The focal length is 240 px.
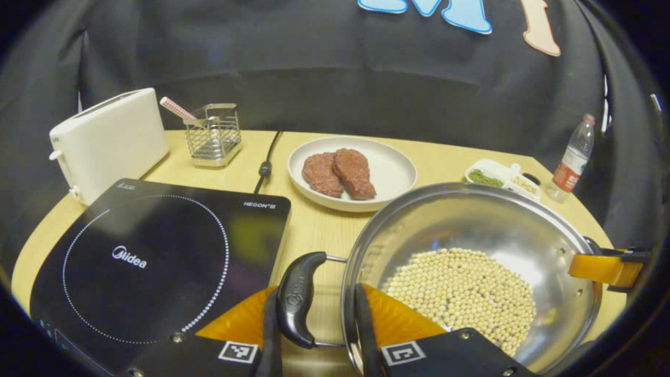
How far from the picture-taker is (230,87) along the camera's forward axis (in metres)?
0.493

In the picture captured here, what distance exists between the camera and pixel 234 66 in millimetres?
460

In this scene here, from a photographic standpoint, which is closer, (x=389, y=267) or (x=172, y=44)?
(x=389, y=267)

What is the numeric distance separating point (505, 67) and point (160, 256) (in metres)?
0.806

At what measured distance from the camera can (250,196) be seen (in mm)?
245

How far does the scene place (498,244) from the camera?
0.224 m

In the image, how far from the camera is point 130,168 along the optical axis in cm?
30.4

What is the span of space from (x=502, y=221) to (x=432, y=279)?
0.385 ft

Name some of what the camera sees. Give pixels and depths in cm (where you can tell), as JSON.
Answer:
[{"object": "induction cooktop", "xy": [148, 260], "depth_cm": 14.8}, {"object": "white plate", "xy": [393, 168], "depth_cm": 41.3}, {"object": "white toaster", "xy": [108, 142]}, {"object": "wire basket", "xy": [213, 131]}, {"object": "pot", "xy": [478, 231], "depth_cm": 23.2}]

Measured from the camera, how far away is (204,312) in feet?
0.422

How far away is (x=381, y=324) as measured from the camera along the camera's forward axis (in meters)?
0.097

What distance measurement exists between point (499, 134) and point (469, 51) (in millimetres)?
275

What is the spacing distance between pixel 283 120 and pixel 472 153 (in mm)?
487

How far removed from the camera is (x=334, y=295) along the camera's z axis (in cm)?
21.8

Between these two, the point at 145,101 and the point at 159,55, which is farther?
the point at 159,55

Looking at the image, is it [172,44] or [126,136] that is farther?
[172,44]

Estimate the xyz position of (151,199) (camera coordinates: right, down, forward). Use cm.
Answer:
(-21.5, 1.8, 21.3)

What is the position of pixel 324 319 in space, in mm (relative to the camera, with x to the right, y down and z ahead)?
(-8, 146, 194)
